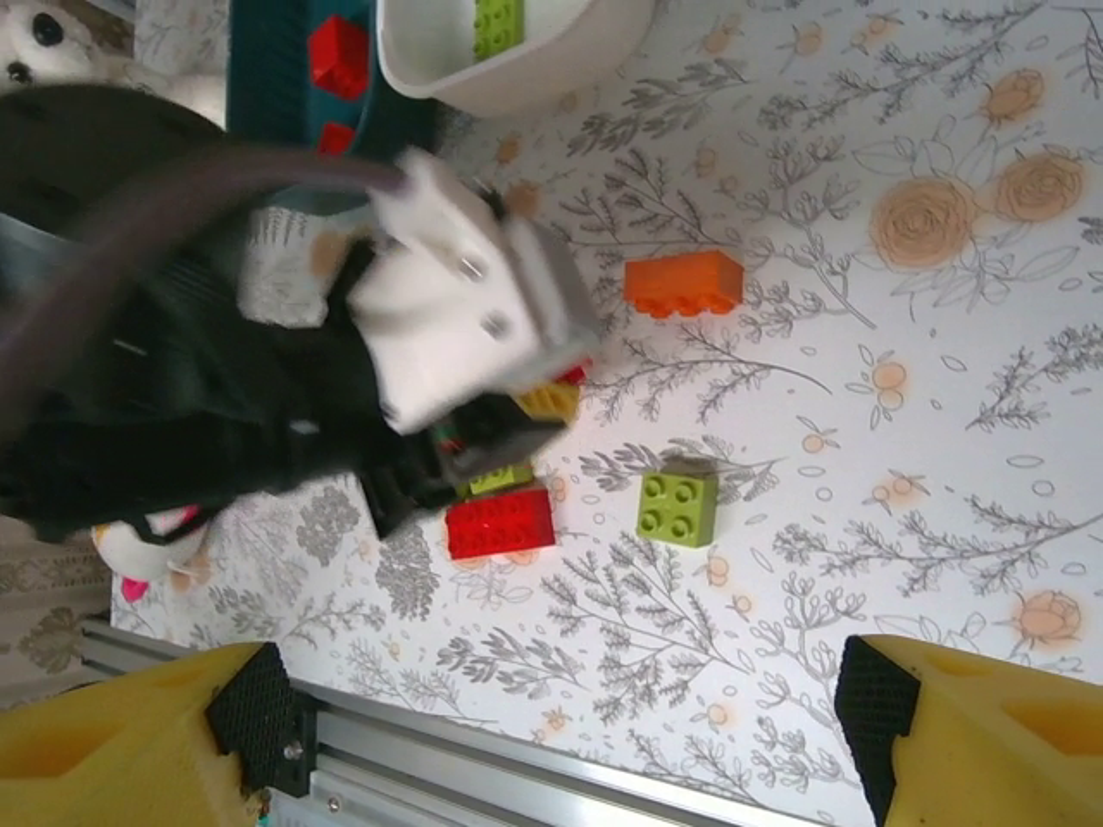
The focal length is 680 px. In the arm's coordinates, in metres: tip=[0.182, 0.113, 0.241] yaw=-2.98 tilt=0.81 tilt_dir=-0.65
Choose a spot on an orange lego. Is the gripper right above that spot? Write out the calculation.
Orange lego: pixel (695, 283)
Spot straight below the gripper: (883, 542)
Gap right in the picture ≈ -0.064 m
Gap up in the picture ≈ 0.116 m
Picture right, in the arm's axes = (cos(yaw), sin(yaw)) = (cos(-2.98), sin(-2.98)) = (-0.987, -0.161)
Picture up, in the arm's axes = (-sin(yaw), cos(yaw)) = (0.161, -0.987)
Move = gap right · picture right + gap up · picture up = -0.064 · (-0.987, -0.161) + 0.116 · (0.161, -0.987) = (0.082, -0.104) m
Target = tip + move = (0.182, 0.113) + (0.082, -0.104) = (0.264, 0.009) m
Length of the move = √(0.082² + (-0.104)²) = 0.132 m
Lined up (within 0.02 m)? 0.132 ≥ 0.02, so no
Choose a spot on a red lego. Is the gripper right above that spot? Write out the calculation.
Red lego: pixel (504, 524)
Spot straight below the gripper: (883, 542)
Gap right in the picture ≈ -0.188 m
Gap up in the picture ≈ 0.006 m
Picture right, in the arm's axes = (cos(yaw), sin(yaw)) = (cos(-2.98), sin(-2.98)) = (-0.987, -0.161)
Picture up, in the arm's axes = (-sin(yaw), cos(yaw)) = (0.161, -0.987)
Move = gap right · picture right + gap up · picture up = -0.188 · (-0.987, -0.161) + 0.006 · (0.161, -0.987) = (0.187, 0.024) m
Target = tip + move = (0.182, 0.113) + (0.187, 0.024) = (0.369, 0.137) m
Length of the move = √(0.187² + 0.024²) = 0.189 m
Lined up (within 0.02 m)? 0.189 ≥ 0.02, so no
